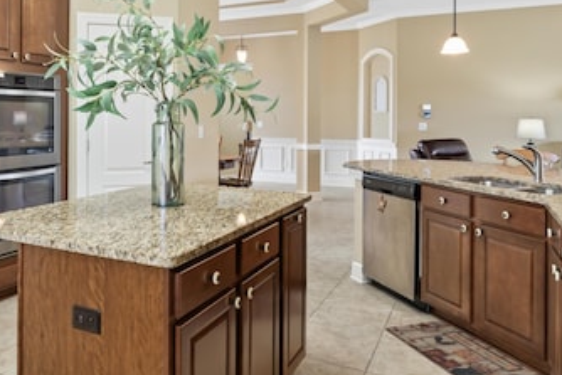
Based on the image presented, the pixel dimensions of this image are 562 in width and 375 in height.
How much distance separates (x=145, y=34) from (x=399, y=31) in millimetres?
6829

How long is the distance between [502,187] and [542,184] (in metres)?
0.25

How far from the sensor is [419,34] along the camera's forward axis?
25.3 ft

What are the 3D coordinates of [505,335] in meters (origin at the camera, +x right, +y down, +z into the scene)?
(1.13, 0.74, 2.85)

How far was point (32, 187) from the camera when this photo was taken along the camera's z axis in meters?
3.28

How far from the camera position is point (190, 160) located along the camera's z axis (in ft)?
13.3

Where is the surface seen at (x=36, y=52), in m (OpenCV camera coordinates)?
(-1.76, -0.96, 3.25)

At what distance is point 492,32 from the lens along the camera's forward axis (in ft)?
24.2

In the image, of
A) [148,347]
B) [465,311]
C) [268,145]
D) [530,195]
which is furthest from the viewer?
[268,145]

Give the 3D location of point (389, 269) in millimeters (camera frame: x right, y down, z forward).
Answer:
(723, 545, 3645)

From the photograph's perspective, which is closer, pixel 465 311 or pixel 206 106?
pixel 465 311

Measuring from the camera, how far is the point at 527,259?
8.64 feet

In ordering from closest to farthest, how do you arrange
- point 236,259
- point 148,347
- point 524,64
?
point 148,347, point 236,259, point 524,64

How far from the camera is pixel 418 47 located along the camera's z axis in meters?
7.74

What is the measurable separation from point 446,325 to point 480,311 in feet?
1.19

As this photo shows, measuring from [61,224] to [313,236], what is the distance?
4.02m

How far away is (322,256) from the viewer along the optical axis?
4.71 metres

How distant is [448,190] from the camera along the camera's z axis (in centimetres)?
305

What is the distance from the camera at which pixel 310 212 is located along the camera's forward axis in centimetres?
672

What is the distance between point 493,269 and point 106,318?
7.03 ft

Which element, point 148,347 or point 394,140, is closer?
point 148,347

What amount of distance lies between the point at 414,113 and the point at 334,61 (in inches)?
68.0
